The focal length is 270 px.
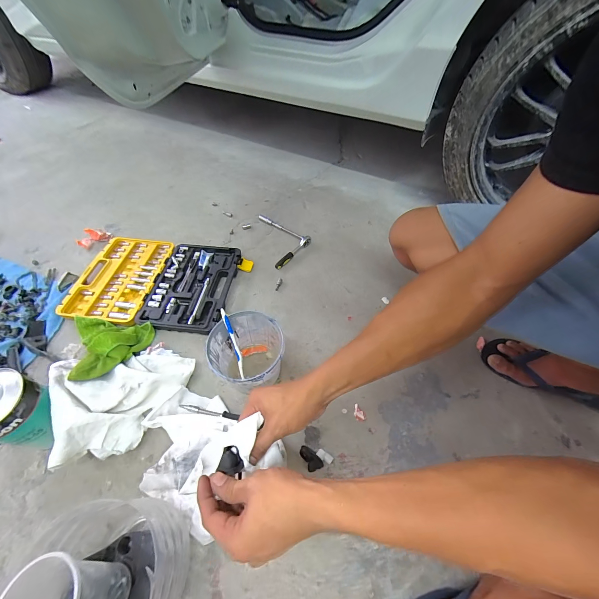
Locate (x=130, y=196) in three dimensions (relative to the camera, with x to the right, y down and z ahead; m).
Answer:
(-0.602, -0.370, 0.980)

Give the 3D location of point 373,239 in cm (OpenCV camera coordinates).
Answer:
(22.8, -18.7, 85.0)

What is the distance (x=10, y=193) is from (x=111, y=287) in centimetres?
72.9

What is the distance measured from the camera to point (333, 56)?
77.6 cm

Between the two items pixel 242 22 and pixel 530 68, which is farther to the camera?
pixel 242 22

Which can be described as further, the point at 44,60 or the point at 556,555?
the point at 44,60

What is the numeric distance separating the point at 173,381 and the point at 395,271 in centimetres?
60.3

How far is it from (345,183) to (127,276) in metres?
0.802

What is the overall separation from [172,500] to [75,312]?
494 mm

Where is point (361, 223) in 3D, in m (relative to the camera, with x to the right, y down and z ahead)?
(0.202, -0.251, 0.901)

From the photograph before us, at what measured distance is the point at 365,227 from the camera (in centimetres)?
89.5

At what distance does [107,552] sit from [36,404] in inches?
10.02

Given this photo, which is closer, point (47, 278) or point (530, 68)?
point (530, 68)

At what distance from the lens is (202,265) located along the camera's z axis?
76.1 centimetres

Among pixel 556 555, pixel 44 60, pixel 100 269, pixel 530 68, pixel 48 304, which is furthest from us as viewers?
pixel 44 60

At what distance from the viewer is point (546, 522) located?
20.0 centimetres

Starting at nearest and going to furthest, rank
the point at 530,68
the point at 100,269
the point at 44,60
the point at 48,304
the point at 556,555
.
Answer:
the point at 556,555 → the point at 530,68 → the point at 48,304 → the point at 100,269 → the point at 44,60

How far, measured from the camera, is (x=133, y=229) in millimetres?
883

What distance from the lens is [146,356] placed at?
0.569 meters

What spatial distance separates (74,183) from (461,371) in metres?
1.375

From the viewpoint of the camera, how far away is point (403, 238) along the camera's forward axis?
0.522m

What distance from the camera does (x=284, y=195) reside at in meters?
1.001

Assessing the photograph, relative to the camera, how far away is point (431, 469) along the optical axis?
25.7cm
